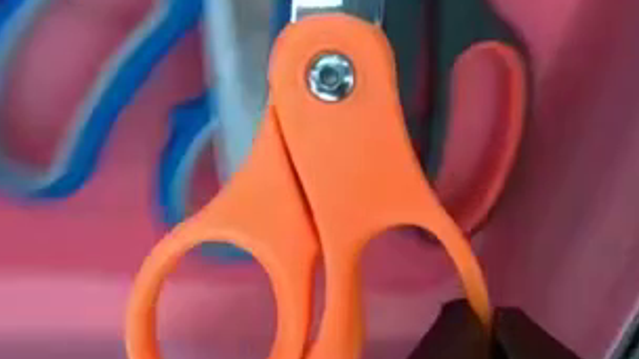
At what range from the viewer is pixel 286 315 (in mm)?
97

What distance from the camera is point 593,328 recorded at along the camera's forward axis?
0.580 feet

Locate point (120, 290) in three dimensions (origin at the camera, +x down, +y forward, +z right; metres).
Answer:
(0.033, 0.206, -0.056)

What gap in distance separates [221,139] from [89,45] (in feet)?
0.123

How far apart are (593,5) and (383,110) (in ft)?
0.400

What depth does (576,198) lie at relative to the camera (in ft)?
0.614

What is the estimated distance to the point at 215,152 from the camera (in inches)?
6.98

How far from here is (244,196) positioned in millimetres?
97

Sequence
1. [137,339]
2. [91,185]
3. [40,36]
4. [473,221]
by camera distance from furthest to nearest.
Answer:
[473,221] > [91,185] > [40,36] > [137,339]

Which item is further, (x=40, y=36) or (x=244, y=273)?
(x=244, y=273)

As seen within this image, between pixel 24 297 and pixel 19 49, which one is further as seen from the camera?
pixel 24 297

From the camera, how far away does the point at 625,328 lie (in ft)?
0.547

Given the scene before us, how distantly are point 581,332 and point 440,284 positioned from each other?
0.055 meters

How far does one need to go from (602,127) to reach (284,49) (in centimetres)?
12.2

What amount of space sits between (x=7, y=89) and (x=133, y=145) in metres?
0.030

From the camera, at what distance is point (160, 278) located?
0.101 m

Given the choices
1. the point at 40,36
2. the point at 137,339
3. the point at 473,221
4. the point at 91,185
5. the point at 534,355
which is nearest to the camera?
the point at 534,355

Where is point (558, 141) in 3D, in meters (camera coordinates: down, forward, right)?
(-0.011, 0.195, 0.071)

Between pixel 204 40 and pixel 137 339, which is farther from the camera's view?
pixel 204 40

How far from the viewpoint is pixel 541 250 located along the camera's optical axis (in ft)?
0.640

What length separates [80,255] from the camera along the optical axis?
0.647 feet

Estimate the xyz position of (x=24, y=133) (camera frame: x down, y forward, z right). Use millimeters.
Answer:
(-11, 176, -70)

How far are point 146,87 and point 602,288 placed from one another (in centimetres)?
12.9
